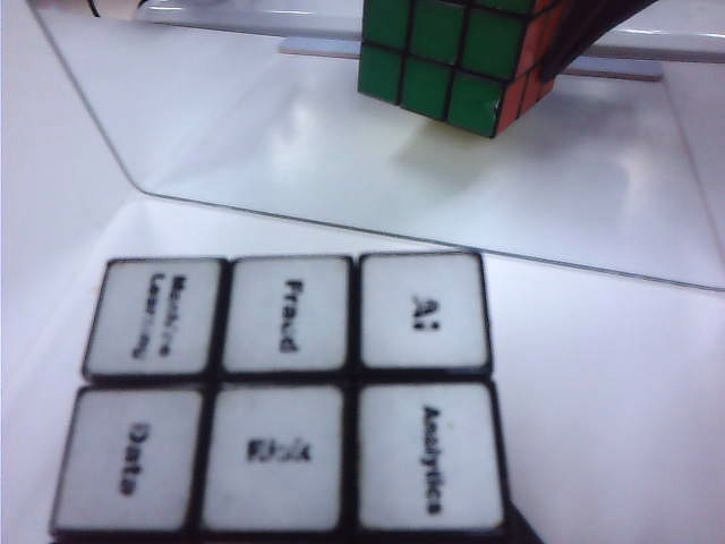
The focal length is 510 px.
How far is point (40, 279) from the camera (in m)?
0.18
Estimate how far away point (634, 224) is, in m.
0.16
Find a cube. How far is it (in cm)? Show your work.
Location: (459, 62)
Endpoints: (359, 68), (539, 68)
Size in pixels = 539 - 359 = 180 px
Real size ≈ 6.1 cm
Distance = focal length × real size / size in pixels = 510 × 6.1 / 180 = 17.3 cm
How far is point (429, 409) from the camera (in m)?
0.07
